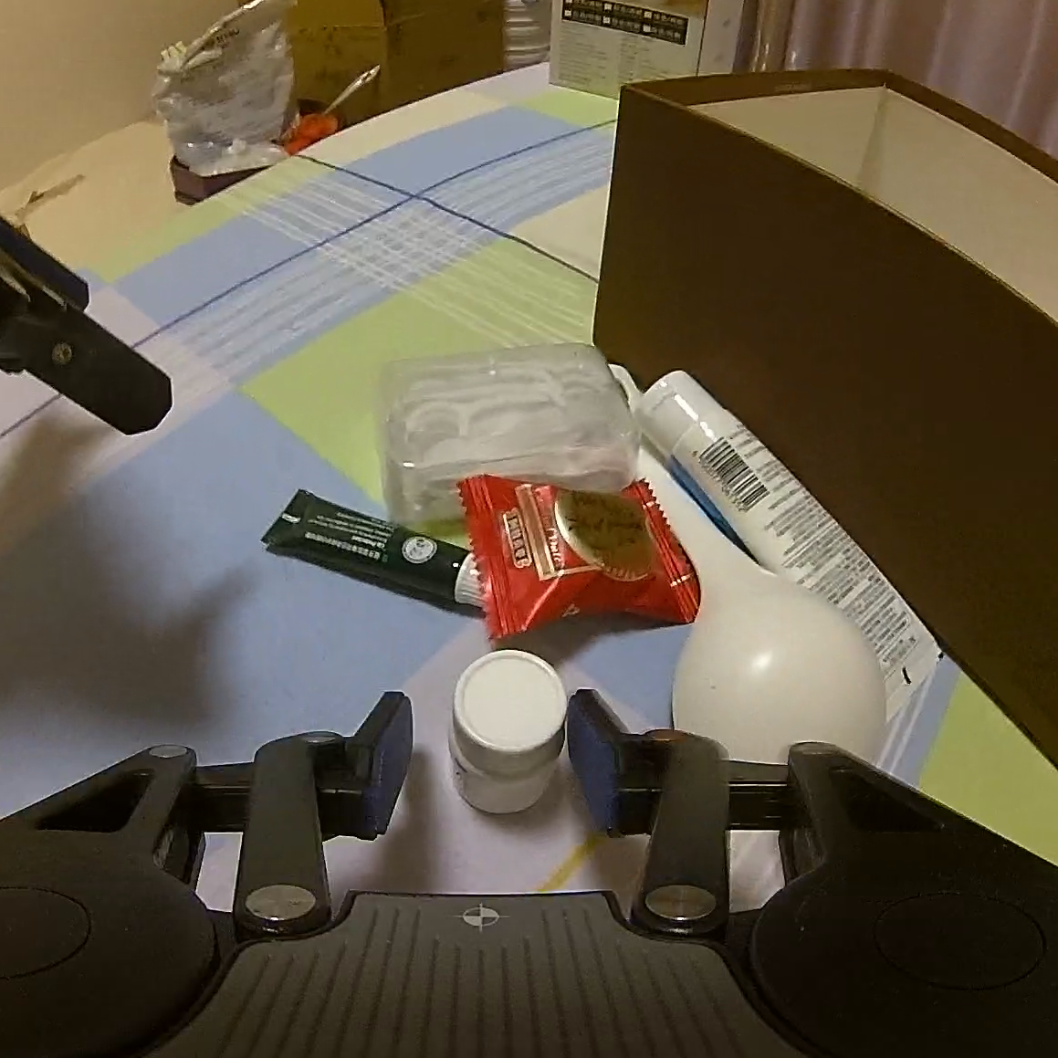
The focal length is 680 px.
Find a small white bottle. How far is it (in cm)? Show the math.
Position in the image: (508, 722)
Opposite edges: (449, 727), (563, 738)
Size in the image = √((563 − 449)² + (738 − 727)²) = 115 px
Actual size ≈ 2.1 cm
Distance from the camera = focal length × actual size / size in the image = 680 × 2.1 / 115 = 12.4 cm
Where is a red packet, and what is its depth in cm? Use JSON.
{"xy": [572, 549], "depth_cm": 18.3}
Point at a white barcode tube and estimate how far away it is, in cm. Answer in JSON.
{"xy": [745, 477], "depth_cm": 21.2}
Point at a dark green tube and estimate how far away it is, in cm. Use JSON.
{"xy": [362, 539], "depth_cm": 20.7}
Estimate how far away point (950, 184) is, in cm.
28.3
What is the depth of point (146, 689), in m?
0.185
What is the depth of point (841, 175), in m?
0.302
